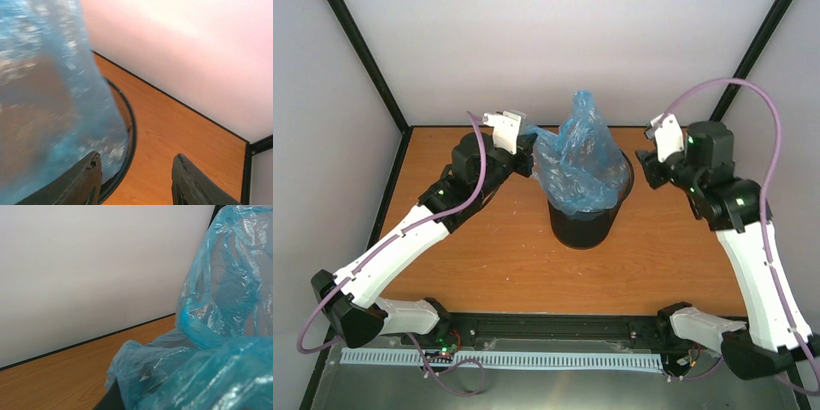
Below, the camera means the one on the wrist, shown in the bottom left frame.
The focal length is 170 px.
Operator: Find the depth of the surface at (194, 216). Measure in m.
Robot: 0.629 meters
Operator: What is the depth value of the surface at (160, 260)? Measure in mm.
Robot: 651 millimeters
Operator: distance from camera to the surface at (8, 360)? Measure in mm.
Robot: 528 millimeters
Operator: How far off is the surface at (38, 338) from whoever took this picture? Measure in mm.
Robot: 546 millimeters
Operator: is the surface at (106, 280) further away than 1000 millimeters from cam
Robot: No
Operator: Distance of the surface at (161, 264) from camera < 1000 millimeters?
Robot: Yes
